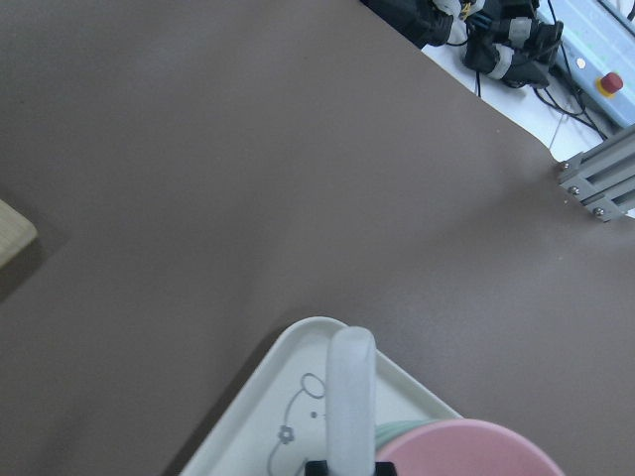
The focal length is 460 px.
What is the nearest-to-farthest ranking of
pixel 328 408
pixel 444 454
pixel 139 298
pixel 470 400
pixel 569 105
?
pixel 328 408 < pixel 444 454 < pixel 139 298 < pixel 470 400 < pixel 569 105

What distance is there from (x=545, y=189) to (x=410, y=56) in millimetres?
181

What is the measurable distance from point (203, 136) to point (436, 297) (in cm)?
21.1

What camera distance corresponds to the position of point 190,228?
30.5cm

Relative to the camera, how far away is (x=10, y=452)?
0.231 m

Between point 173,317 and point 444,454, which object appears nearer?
point 444,454

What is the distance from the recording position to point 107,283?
0.276m

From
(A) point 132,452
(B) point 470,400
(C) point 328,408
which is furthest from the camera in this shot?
(B) point 470,400

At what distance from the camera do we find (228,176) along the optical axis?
32.8 centimetres

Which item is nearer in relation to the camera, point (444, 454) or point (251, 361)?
point (444, 454)

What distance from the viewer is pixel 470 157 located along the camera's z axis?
421mm

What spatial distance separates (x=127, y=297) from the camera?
277 mm

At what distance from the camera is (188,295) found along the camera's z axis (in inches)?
11.41

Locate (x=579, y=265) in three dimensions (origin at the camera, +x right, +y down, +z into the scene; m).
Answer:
(0.241, 0.023, 0.424)

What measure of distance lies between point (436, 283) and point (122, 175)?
240 millimetres

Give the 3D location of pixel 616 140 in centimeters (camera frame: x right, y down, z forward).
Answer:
(24.9, -8.4, 38.4)

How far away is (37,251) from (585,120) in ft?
2.166

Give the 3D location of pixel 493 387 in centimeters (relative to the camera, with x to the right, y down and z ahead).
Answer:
(13.2, 11.0, 34.6)

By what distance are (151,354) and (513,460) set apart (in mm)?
201

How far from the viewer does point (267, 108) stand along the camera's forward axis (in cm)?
36.0

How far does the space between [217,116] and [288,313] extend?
15.5 centimetres

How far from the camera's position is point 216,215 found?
31.5 cm
